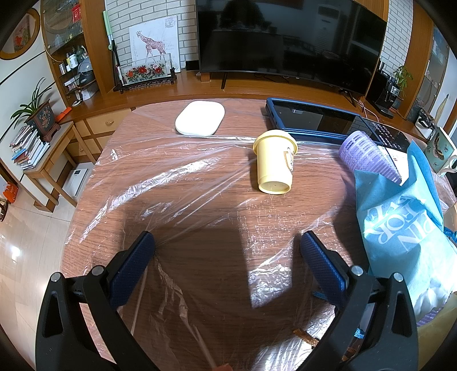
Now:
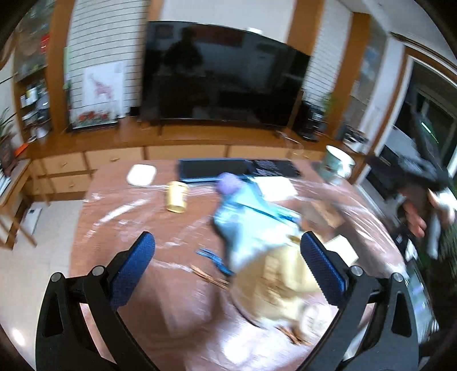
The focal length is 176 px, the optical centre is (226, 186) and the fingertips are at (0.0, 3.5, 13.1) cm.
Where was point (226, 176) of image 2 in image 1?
[360, 136]
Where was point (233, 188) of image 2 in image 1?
[374, 161]
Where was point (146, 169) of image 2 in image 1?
[209, 109]
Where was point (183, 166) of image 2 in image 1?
[274, 108]
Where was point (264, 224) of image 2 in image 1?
[441, 251]
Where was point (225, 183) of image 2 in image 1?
[360, 149]
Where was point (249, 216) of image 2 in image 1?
[427, 230]
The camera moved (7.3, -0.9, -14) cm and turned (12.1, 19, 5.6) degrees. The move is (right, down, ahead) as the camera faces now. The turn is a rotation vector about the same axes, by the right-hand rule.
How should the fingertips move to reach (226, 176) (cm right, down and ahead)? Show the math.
Same point in image 1: (360, 136)
Lens distortion: too large to triangulate
Estimated depth: about 31.7 cm
Right of the camera = (x - centre x) * depth / focal length = (226 - 226) * 31.7 / 176 = 0.0 cm
Down from the camera = (y - centre y) * depth / focal length = (176 - 186) * 31.7 / 176 = -1.8 cm
From the fingertips = (right, down, depth) - fingertips = (0.0, -1.8, 31.7) - (0.0, 3.5, 13.1) = (0.0, -5.3, 18.6) cm
If I closed now, would that point be between the fingertips? no
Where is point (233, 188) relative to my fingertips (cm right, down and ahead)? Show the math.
Same point in image 1: (374, 161)
Lens distortion: too large to triangulate
Estimated depth: about 29.7 cm
Right of the camera = (x - centre x) * depth / focal length = (233 - 226) * 29.7 / 176 = 1.2 cm
Down from the camera = (y - centre y) * depth / focal length = (188 - 186) * 29.7 / 176 = 0.3 cm
From the fingertips = (right, down, depth) - fingertips = (1.2, 0.3, 29.7) - (0.0, 3.5, 13.1) = (1.2, -3.2, 16.6) cm
If I closed now, would that point be between the fingertips? no
